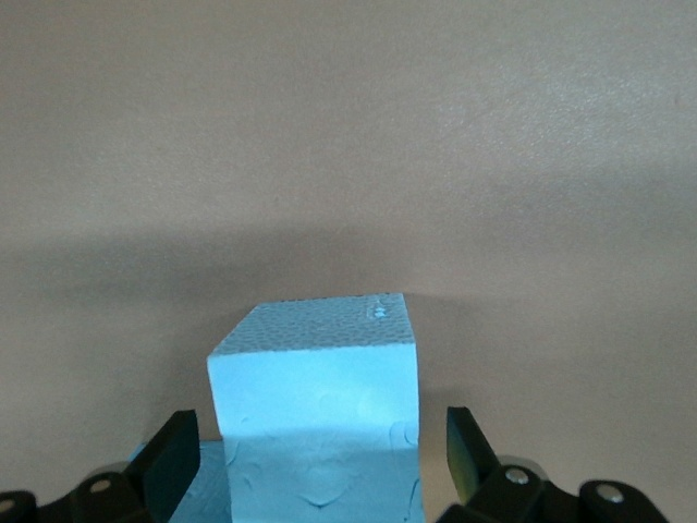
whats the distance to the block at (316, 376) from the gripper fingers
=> ~54 mm
